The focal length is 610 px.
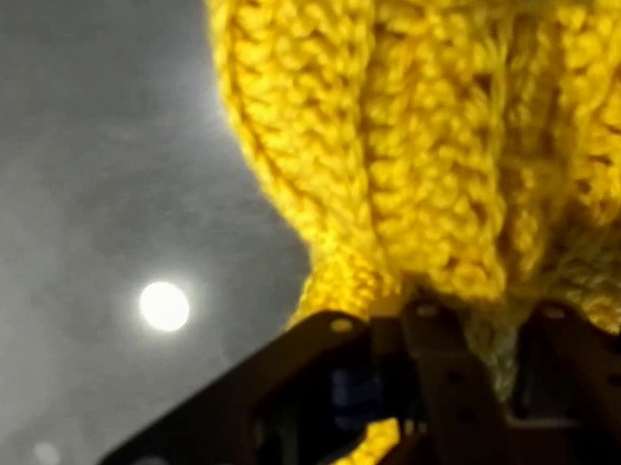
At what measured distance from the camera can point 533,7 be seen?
0.127m

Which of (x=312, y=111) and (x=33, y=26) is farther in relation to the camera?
(x=33, y=26)

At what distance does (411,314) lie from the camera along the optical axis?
4.97 inches

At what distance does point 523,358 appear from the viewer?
12.6cm

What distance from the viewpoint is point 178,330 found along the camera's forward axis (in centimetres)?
23.0

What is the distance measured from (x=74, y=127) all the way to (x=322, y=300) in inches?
4.79

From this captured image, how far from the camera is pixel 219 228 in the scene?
21.0cm

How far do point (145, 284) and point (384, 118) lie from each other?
134mm

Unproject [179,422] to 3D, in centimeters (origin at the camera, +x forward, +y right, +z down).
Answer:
(9.5, -2.0, 2.9)

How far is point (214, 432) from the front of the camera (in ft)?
0.302

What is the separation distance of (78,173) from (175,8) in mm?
71

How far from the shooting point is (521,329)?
125 mm

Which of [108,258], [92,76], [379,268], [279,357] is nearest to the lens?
[279,357]

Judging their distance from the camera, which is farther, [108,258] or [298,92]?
[108,258]

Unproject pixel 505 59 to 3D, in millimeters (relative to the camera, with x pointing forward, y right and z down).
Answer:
(125, 41, -36)

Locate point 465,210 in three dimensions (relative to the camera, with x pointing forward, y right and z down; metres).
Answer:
(0.126, 0.033, -0.005)

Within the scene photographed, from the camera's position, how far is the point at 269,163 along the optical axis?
14.0 cm

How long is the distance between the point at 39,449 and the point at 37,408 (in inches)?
0.88

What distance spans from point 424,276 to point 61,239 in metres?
0.157

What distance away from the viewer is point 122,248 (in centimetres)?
22.7

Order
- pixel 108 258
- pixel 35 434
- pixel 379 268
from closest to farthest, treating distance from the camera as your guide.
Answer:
1. pixel 379 268
2. pixel 108 258
3. pixel 35 434

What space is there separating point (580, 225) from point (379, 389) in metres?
0.061

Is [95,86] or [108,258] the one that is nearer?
[95,86]
